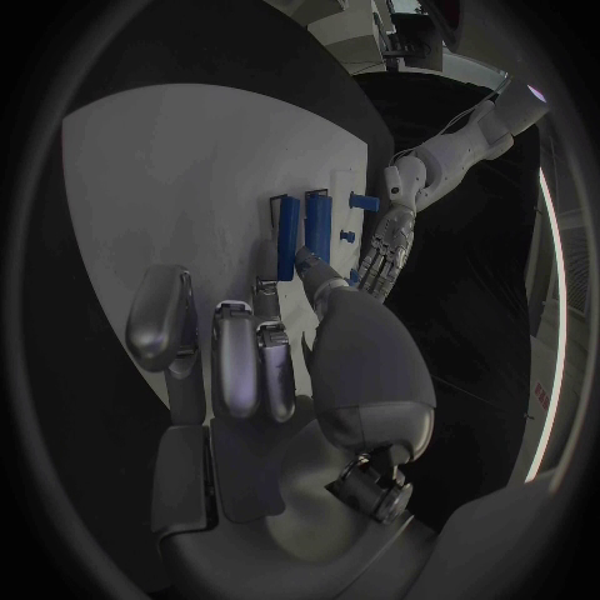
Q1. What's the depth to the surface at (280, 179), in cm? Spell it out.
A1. Fourteen centimetres.

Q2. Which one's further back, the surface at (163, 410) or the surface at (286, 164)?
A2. The surface at (286, 164).

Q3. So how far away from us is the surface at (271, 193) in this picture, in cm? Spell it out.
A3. Fourteen centimetres.

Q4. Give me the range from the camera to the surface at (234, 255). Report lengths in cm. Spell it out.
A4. Thirteen centimetres.

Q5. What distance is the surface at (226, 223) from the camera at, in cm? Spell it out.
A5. Eleven centimetres.

